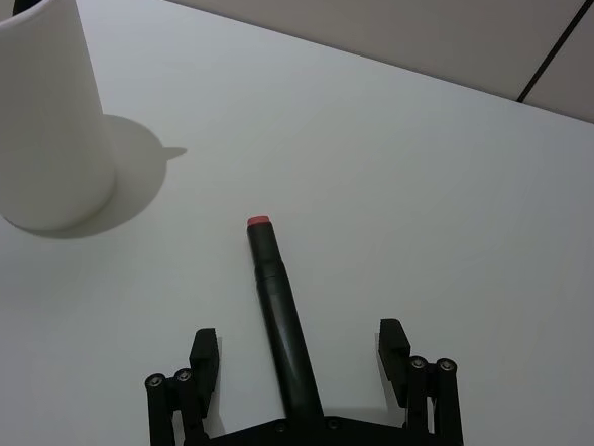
(1) Depth estimate for the holder at x=39, y=120, please. Roughly is fine. Spell it out.
Solution: Fourteen centimetres.
(2) Does the spot at pixel x=12, y=369 sit beyond the 38 centimetres mark from the camera? Answer yes or no.
Solution: No.
(3) Tell me how far into the scene the spot at pixel x=550, y=9 sits, measured from the camera. Roughly is fine. Spell it out.
Solution: Twenty-five centimetres.
(4) what depth is the spot at pixel x=45, y=368 at
Roughly is fine. Spell it out.
Solution: Seventeen centimetres.
(5) what depth is the spot at pixel x=448, y=45 at
Roughly is fine. Spell it out.
Solution: Twenty-eight centimetres.
(6) Tell me the distance between the camera and the spot at pixel x=269, y=364. Roughly is fine. Spell it out.
Solution: Nineteen centimetres.
